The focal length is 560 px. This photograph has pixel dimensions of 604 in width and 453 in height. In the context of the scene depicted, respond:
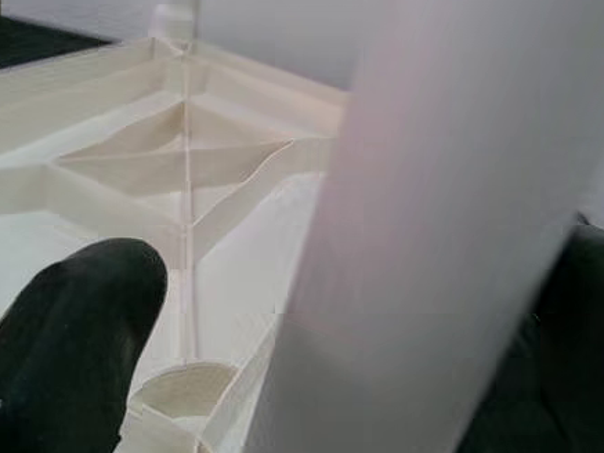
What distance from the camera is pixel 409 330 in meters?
0.075

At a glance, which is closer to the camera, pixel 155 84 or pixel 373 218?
pixel 373 218

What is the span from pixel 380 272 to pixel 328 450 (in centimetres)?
3.0

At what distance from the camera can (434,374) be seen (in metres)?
0.078

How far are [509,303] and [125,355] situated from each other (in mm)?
52

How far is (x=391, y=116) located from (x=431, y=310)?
0.026 m

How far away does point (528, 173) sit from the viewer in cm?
6.7

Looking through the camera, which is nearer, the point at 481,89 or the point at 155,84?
the point at 481,89

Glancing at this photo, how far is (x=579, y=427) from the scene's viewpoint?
0.073 metres

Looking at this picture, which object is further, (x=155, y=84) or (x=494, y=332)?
(x=155, y=84)

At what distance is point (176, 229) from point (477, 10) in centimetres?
23.9

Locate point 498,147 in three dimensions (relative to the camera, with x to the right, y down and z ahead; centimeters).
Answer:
(2.3, -0.9, 6.6)

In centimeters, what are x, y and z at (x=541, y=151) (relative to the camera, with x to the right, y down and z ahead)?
(2.8, -0.9, 6.6)

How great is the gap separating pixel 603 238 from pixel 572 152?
0.057 ft

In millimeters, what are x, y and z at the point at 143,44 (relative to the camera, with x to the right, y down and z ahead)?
(-150, -172, 514)

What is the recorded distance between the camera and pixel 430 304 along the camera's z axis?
2.92 inches

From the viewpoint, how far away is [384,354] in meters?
0.077

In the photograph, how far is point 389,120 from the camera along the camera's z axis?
6.9cm

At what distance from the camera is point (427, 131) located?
0.220 feet

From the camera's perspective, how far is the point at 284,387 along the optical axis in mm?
86
